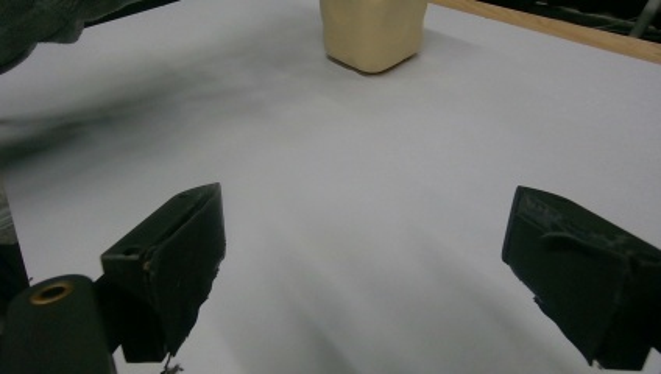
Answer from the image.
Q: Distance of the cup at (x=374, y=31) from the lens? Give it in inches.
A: 11.6 inches
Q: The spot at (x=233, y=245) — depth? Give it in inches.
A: 8.2 inches
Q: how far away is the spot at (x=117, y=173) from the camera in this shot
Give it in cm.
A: 26.3 centimetres
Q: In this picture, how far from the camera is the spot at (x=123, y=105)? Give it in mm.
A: 332 millimetres
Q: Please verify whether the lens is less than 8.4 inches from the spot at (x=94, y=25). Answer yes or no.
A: no
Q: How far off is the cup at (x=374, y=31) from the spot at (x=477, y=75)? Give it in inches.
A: 4.3 inches
